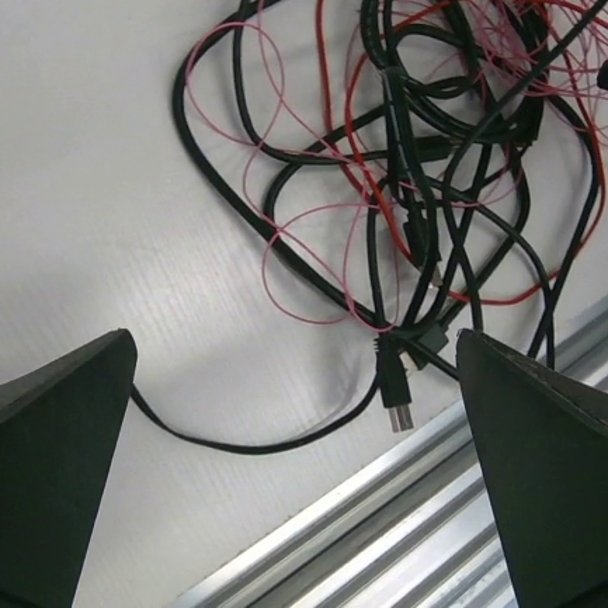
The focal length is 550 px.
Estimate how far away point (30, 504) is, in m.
0.094
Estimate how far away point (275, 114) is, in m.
0.311
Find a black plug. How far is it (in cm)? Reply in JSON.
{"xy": [391, 369], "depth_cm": 28.2}
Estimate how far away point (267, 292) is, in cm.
29.8
